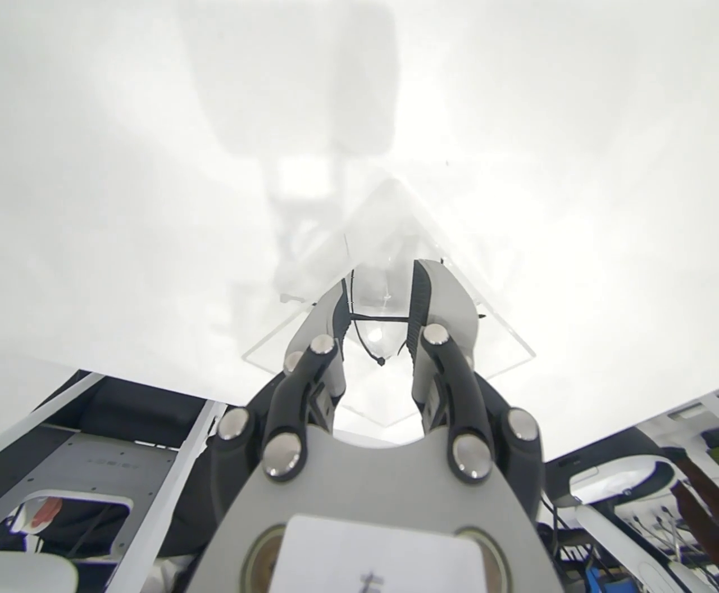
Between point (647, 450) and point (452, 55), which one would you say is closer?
point (452, 55)

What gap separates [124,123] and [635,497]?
100.98 inches

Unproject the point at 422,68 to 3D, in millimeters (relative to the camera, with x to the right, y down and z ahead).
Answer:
(14, -73, 88)

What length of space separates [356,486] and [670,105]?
0.17 meters

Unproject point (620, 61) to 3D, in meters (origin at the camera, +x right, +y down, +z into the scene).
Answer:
(0.084, -0.076, 0.088)

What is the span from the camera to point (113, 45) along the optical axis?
0.267 feet

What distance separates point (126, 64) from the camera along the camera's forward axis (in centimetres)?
8.4

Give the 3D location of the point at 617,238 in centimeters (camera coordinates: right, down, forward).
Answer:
(12.2, -2.0, 12.9)

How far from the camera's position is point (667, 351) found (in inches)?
7.30

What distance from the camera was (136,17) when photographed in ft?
0.26

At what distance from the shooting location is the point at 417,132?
99mm

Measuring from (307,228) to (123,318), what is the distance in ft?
0.43

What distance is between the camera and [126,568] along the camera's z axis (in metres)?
0.27

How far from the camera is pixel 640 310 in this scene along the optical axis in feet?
0.53

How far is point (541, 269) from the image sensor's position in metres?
0.14

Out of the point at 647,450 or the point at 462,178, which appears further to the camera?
the point at 647,450

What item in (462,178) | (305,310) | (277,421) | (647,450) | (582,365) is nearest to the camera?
(277,421)

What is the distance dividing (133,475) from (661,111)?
769mm

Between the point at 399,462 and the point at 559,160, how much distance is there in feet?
0.41

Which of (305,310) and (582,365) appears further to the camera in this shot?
(582,365)

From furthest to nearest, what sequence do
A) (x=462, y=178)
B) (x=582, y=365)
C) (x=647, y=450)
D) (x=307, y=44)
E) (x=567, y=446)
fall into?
1. (x=647, y=450)
2. (x=567, y=446)
3. (x=582, y=365)
4. (x=462, y=178)
5. (x=307, y=44)

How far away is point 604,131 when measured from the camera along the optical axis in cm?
10.0

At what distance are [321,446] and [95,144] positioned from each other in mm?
140
